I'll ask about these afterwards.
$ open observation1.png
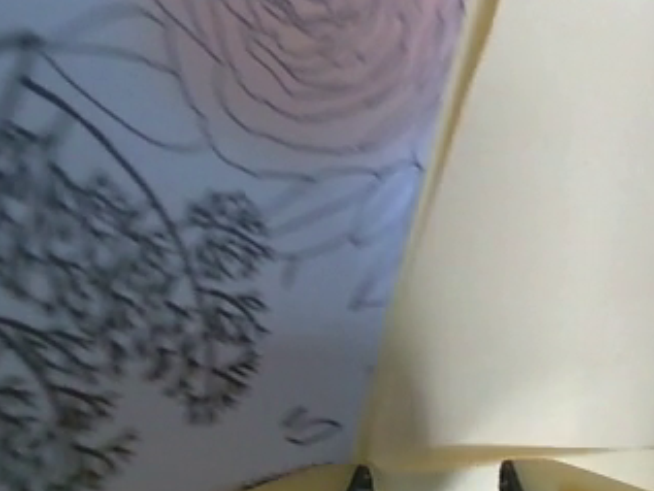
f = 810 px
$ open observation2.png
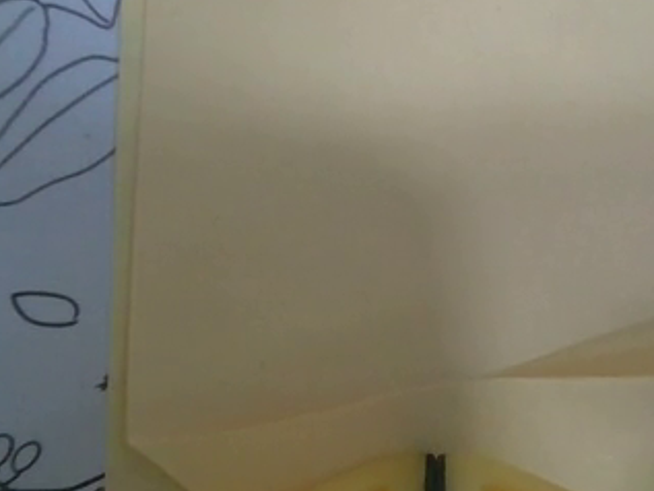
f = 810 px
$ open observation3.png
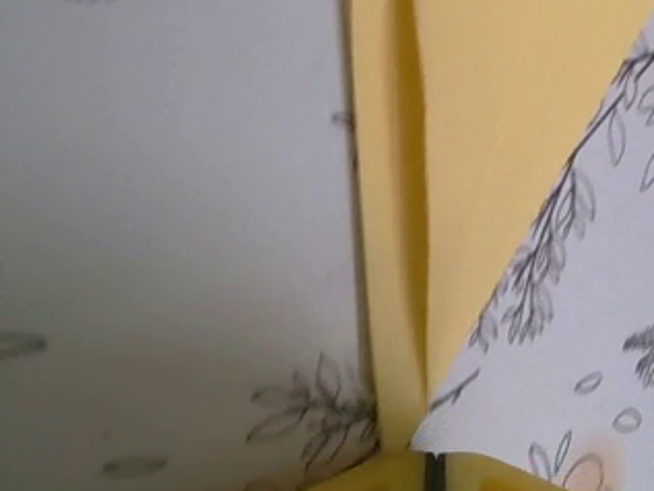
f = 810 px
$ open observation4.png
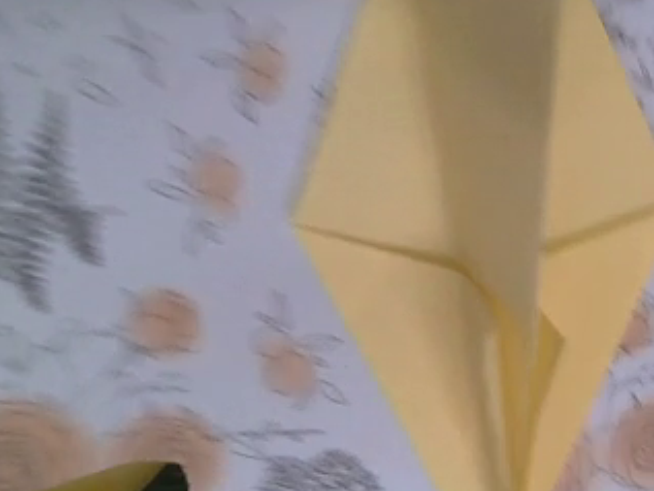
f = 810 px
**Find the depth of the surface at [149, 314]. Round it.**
About 24 centimeters

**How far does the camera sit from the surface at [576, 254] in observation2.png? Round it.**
About 10 centimeters

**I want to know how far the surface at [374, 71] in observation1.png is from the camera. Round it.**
About 8 centimeters

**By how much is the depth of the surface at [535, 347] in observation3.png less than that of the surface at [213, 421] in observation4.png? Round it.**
13 centimeters

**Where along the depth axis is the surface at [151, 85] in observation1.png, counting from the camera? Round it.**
About 7 centimeters

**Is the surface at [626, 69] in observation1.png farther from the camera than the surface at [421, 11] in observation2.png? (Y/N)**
Y

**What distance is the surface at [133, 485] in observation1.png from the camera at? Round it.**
About 8 centimeters

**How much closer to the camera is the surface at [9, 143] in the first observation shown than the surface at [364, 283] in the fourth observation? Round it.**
17 centimeters

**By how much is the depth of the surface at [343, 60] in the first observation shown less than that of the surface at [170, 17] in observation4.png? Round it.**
16 centimeters

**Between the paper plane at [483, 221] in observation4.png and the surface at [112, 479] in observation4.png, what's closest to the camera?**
The surface at [112, 479] in observation4.png

